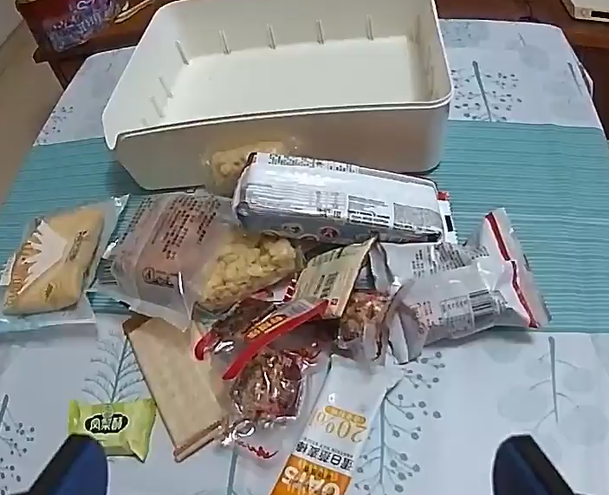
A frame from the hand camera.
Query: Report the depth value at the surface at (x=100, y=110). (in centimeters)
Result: 62.9
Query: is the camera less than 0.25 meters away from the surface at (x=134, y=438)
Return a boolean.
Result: False
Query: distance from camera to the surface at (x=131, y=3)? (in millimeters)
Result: 1208
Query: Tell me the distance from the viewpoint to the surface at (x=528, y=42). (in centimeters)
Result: 57.5
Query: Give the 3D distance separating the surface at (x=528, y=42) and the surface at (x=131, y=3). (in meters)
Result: 1.022
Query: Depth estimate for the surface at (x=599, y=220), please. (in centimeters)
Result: 41.3
